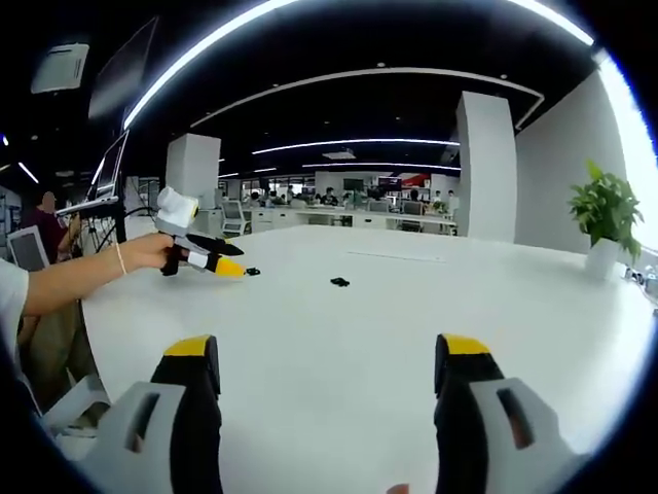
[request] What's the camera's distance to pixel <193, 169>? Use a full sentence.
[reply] Along the camera's viewing axis, pixel <193, 169> is 4326 mm out.
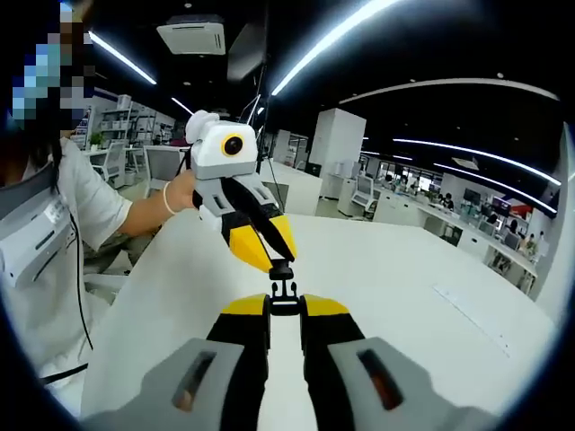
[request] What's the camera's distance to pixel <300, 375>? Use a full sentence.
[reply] Along the camera's viewing axis, pixel <300, 375> is 135 mm out.
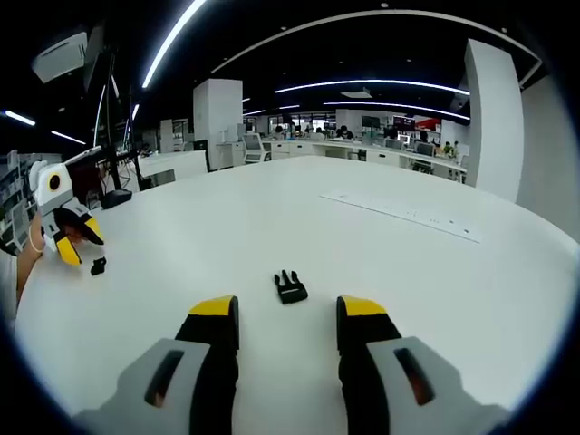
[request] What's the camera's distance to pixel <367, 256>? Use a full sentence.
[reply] Along the camera's viewing axis, pixel <367, 256> is 174 mm out.
